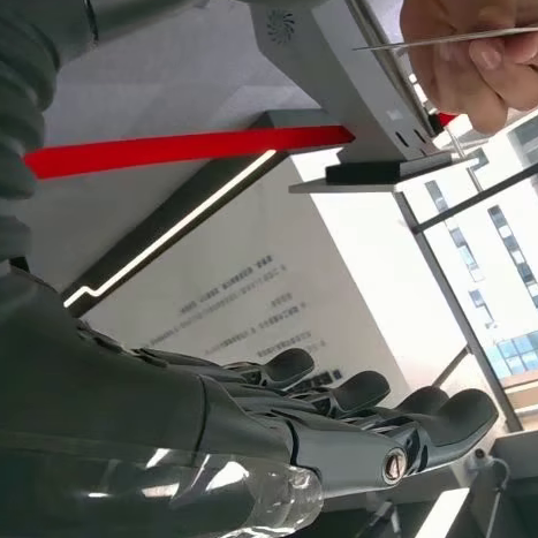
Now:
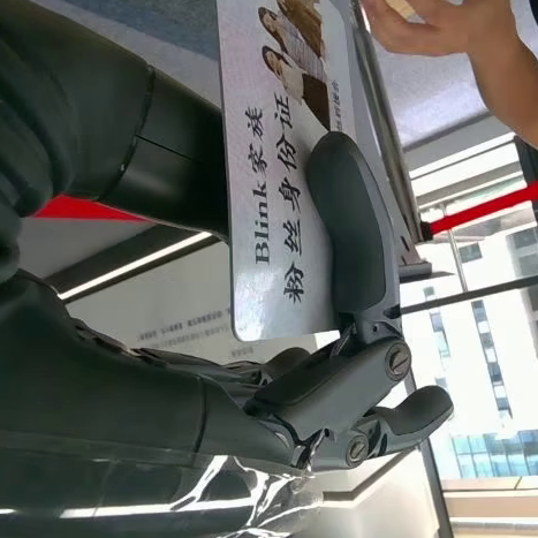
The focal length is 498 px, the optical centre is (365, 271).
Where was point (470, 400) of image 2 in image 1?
[507, 305]
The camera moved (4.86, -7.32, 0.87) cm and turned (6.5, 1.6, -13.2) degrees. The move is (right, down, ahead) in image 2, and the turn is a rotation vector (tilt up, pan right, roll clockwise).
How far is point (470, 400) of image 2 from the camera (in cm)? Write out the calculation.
In image 1: (507, 305)
Lens distortion: small
Corrected for the turn = (507, 305) rotated by (-6.5, -1.6, 13.2) degrees = (476, 392)
Parallax in y = 392 - 400 = -8 px, too small to triangulate
Estimated depth ≈ 390.0 cm
